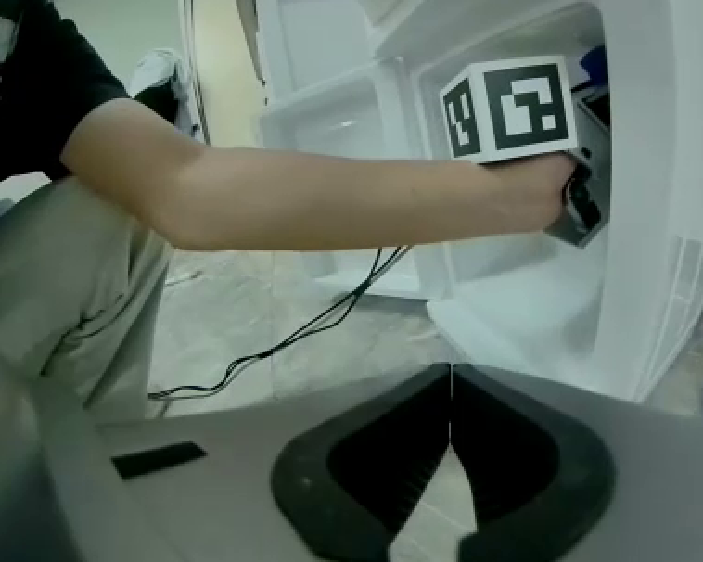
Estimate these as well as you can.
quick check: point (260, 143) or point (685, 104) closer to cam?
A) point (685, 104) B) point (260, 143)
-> A) point (685, 104)
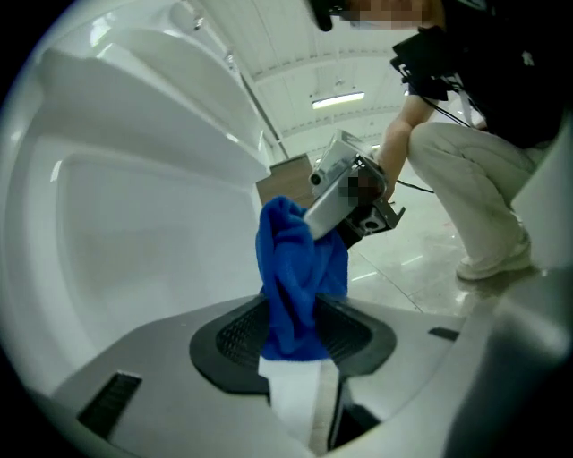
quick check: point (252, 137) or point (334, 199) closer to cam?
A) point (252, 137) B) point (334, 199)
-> B) point (334, 199)
